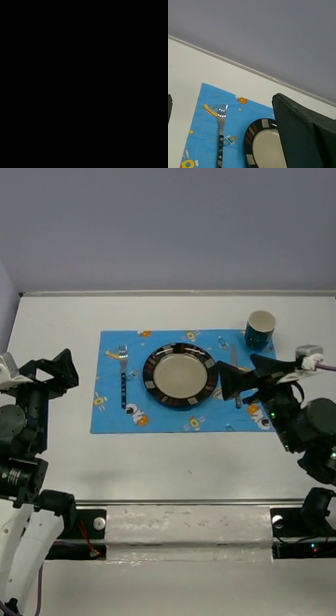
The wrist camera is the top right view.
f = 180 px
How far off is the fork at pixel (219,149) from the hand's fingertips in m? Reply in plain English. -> It measures 0.346 meters.
